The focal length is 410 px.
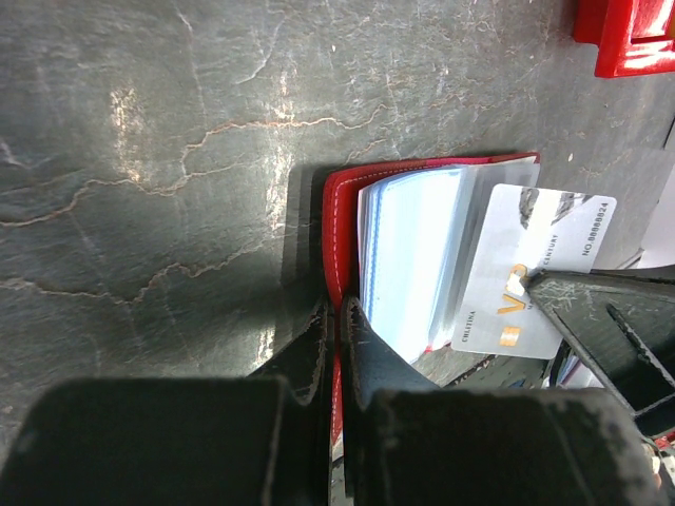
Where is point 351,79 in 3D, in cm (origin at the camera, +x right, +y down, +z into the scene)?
(0.2, -5.3, 12.5)

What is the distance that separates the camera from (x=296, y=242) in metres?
0.134

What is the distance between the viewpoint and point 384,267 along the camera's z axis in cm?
14.6

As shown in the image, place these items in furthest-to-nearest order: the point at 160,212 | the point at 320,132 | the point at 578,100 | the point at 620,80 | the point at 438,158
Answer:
1. the point at 620,80
2. the point at 578,100
3. the point at 438,158
4. the point at 320,132
5. the point at 160,212

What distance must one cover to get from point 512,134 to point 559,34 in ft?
0.182

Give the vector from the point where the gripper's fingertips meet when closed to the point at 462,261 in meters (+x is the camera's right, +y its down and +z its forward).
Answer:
(0.057, -0.016, 0.042)

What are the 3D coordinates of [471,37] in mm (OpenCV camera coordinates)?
(50, -84, 159)

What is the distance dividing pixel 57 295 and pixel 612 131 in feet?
1.255

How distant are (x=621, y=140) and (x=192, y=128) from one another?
39.0 cm

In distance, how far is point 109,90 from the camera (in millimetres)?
83

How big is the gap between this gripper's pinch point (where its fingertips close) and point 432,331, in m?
0.070

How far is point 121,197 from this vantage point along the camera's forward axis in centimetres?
9.2

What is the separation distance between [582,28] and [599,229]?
112mm

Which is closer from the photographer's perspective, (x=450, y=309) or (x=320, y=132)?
(x=320, y=132)

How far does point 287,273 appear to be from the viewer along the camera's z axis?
13.6cm

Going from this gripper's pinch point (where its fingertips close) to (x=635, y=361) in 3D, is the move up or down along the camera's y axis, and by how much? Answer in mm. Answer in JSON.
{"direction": "down", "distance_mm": 31}

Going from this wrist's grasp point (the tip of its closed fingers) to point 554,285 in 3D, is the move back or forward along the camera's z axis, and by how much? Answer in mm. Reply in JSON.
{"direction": "forward", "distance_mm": 33}

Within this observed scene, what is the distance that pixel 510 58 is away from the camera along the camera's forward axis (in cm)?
18.3

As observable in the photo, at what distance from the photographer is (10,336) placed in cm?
8.6

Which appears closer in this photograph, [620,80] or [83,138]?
[83,138]

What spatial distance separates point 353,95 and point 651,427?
197 millimetres

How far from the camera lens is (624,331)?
18.7 centimetres

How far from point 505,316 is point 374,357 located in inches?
4.93

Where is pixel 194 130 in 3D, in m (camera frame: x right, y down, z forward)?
(-0.035, -0.030, 0.098)

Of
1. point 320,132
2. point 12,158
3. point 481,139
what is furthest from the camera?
point 481,139

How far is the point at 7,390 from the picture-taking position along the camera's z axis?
0.090 meters

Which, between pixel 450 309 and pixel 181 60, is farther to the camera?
pixel 450 309
